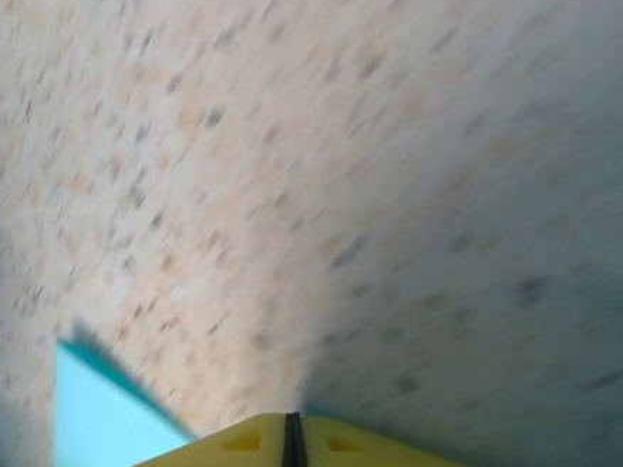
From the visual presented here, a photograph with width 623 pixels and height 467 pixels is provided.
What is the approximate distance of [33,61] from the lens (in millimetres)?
126

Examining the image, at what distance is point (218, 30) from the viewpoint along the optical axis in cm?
9.1

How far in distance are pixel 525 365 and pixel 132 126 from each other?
0.082 m

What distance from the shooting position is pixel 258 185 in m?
0.091

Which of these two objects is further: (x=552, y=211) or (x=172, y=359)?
(x=172, y=359)

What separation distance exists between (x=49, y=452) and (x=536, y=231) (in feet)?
0.502

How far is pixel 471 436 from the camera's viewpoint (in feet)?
0.250

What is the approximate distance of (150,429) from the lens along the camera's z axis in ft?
0.402

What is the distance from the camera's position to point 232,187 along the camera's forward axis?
0.311 feet

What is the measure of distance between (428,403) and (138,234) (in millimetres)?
67

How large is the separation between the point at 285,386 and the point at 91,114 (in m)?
0.070

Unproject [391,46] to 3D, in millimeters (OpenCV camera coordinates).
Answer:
(10, -24, 73)

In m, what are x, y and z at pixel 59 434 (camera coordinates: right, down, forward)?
(-0.071, 0.056, 0.151)

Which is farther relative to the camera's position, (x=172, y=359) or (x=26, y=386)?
(x=26, y=386)

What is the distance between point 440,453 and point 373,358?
1.6 centimetres

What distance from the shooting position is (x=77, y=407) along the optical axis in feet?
0.465

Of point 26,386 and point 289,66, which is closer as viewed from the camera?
point 289,66

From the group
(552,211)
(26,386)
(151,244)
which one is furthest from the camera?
(26,386)

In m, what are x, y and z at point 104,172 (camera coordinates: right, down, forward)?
(-0.044, -0.013, 0.117)

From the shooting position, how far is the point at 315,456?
7.3cm

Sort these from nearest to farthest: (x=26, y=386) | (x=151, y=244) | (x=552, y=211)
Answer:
(x=552, y=211) < (x=151, y=244) < (x=26, y=386)

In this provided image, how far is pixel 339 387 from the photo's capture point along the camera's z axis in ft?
0.291
